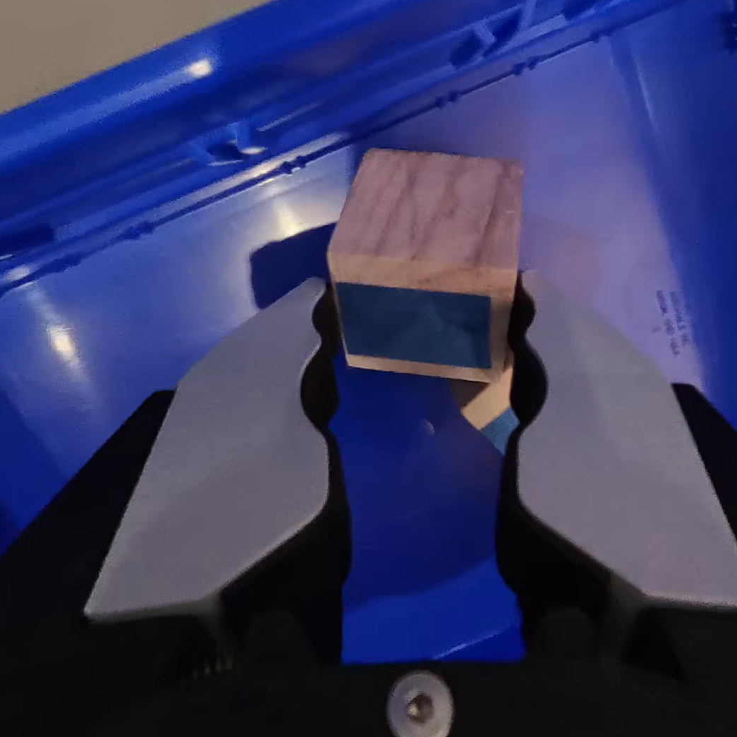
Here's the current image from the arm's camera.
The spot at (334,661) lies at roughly 21.4 cm from the camera.
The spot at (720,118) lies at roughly 15.1 cm from the camera.
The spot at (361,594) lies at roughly 21.5 cm from the camera.
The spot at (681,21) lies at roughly 14.0 cm from the camera.
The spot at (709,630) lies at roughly 5.9 cm from the camera.
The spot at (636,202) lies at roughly 16.0 cm from the camera.
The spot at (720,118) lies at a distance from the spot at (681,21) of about 3.0 cm.
